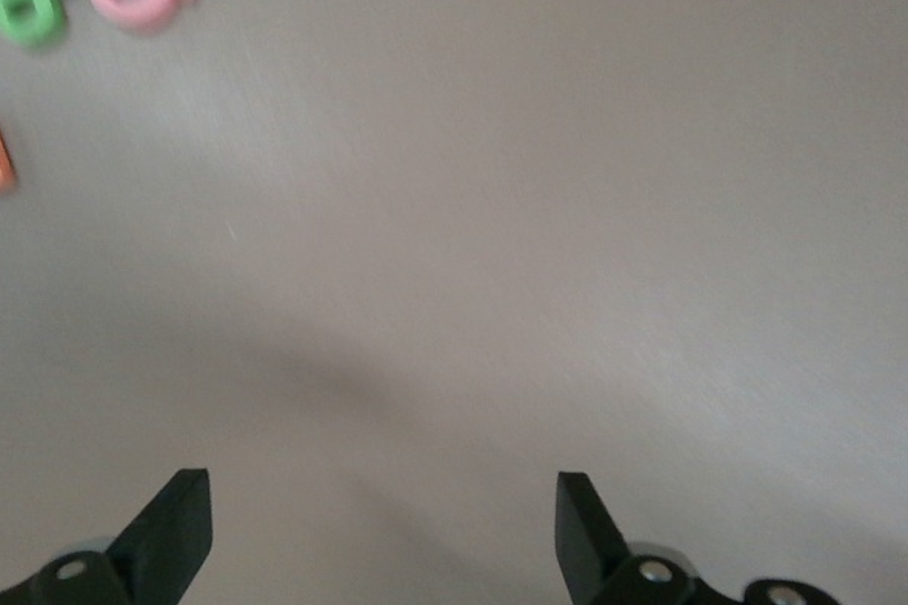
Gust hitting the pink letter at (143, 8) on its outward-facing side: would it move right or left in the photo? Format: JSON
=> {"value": "right"}
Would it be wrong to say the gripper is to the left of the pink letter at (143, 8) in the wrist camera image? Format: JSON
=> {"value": "yes"}
